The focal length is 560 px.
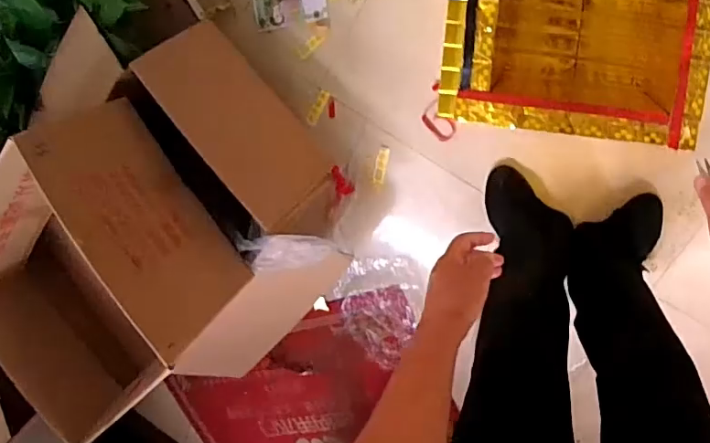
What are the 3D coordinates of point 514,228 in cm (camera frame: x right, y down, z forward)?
(30.7, 1.4, 105.4)

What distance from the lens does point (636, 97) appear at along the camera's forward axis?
34.51 inches

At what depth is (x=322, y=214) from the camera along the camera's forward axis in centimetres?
117.6

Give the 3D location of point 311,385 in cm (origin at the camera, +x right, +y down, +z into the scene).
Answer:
(-13.7, 43.5, 148.0)

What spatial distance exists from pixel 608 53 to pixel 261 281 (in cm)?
73.9

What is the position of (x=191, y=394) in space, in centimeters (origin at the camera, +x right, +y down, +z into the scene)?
(-54.4, 52.7, 165.9)

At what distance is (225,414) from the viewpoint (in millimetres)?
1653

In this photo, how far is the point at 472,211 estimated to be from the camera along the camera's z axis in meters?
1.097

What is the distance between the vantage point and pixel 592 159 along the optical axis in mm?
969

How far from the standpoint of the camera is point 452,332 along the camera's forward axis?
49.6cm

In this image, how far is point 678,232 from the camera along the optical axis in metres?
0.989

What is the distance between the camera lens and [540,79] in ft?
3.078

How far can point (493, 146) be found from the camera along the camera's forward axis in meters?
1.036
